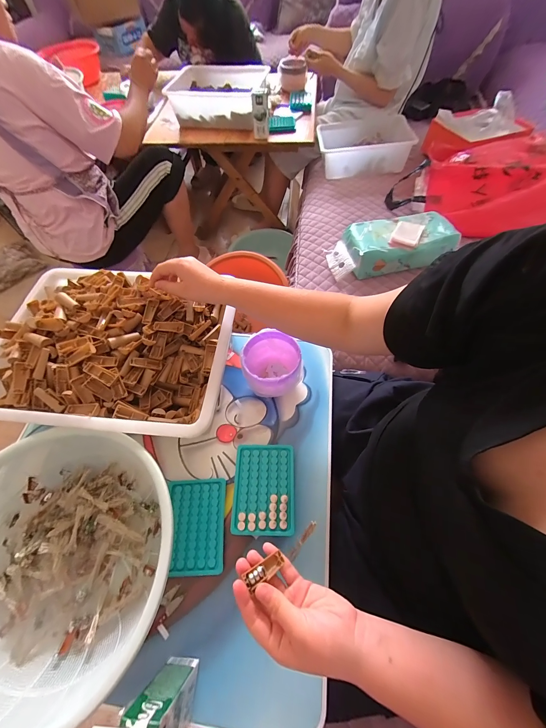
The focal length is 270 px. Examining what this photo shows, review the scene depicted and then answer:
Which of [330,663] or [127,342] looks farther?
[127,342]

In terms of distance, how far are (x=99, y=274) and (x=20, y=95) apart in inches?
26.55

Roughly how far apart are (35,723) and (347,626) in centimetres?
33.5

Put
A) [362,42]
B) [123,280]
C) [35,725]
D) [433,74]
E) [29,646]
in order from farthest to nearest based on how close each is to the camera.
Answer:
[433,74] → [362,42] → [123,280] → [29,646] → [35,725]

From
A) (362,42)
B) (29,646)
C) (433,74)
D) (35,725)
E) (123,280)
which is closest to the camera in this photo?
(35,725)

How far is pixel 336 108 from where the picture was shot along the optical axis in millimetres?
1179

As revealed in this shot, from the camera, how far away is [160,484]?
0.39 meters

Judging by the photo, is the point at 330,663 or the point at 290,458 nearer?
the point at 330,663

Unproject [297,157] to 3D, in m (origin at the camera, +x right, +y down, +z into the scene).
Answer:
(0.111, -0.926, 1.224)

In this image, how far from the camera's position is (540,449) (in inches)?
7.89

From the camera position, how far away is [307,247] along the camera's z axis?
0.90 metres

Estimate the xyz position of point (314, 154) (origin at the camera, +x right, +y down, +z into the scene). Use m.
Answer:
(0.191, -0.957, 1.246)

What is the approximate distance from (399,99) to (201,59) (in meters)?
0.98

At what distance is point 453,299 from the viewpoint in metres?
0.25

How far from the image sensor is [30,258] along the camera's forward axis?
1451mm

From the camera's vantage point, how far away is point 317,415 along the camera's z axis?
21.01 inches

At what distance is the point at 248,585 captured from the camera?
285 mm

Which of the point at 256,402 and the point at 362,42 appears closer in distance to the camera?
the point at 256,402

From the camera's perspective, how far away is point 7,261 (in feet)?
4.70

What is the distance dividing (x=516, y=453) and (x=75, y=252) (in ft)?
4.37

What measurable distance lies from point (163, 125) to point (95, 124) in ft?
1.14

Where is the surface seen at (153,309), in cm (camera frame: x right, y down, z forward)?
(-22.3, -10.3, 51.2)

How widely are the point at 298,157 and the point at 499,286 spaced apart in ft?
4.36
